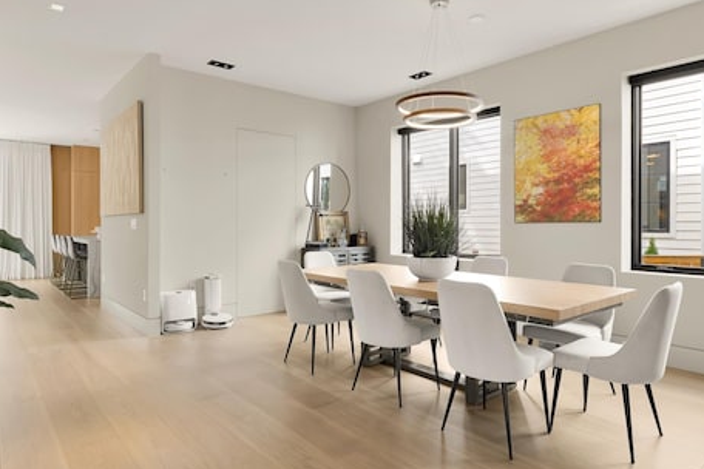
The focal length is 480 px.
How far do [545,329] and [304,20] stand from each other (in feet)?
9.84

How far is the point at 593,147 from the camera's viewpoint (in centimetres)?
418

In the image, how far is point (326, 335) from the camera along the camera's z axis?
14.5 feet

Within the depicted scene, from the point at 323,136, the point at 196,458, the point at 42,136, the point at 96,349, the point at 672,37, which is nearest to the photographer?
the point at 196,458

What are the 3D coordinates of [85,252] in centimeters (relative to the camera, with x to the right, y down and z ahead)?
(-418, 28, 775)

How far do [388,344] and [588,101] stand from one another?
116 inches

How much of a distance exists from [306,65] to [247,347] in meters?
2.92

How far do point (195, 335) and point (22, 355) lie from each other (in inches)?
55.2

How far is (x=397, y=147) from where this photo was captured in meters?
6.37

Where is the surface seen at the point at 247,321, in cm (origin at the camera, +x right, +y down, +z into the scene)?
(-117, 98, 548)

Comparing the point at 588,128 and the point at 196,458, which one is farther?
the point at 588,128

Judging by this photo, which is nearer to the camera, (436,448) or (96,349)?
(436,448)

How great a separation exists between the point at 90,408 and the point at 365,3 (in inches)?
130

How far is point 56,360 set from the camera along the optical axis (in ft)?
13.2

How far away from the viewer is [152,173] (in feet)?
15.9

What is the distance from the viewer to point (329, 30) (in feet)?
13.6

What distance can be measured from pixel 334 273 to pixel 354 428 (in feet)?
4.30

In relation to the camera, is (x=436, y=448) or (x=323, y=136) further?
(x=323, y=136)

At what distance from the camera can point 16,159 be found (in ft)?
31.1

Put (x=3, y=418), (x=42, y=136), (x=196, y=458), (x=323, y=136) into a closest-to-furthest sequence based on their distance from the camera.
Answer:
(x=196, y=458) < (x=3, y=418) < (x=323, y=136) < (x=42, y=136)

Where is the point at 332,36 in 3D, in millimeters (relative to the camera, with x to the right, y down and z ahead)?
(-165, -1750, 4288)

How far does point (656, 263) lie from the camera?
13.0 feet

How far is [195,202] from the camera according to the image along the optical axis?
536 centimetres
